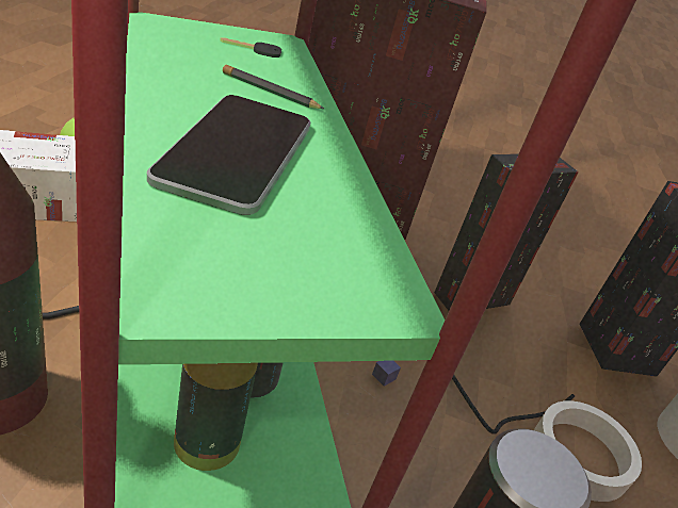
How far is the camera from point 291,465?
19.62 inches

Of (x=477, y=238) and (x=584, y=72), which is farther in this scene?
(x=477, y=238)

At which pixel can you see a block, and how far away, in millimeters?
[386,372], 604 millimeters

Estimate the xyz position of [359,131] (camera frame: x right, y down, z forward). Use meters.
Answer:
(0.025, -0.150, 0.760)

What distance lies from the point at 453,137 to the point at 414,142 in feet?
1.36

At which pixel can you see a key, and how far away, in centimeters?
[257, 47], 61.9 centimeters

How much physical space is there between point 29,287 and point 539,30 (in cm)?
193.4

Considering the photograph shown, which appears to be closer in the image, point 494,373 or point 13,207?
point 13,207

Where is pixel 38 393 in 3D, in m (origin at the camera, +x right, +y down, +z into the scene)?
(-0.237, 0.110, 0.493)

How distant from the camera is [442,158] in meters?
1.06

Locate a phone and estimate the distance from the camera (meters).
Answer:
(231, 154), 0.426 meters

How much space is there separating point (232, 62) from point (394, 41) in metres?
0.20

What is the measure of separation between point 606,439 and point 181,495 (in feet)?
1.35

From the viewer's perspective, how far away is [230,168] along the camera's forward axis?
1.350 ft

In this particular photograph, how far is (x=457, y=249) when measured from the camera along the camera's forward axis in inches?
27.76

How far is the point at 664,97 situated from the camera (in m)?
1.69

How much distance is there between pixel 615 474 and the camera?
590mm

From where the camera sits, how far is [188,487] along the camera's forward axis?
46.4 centimetres

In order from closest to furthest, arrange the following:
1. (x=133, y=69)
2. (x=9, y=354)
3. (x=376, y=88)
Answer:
(x=9, y=354)
(x=133, y=69)
(x=376, y=88)

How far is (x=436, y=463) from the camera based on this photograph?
55.3 centimetres
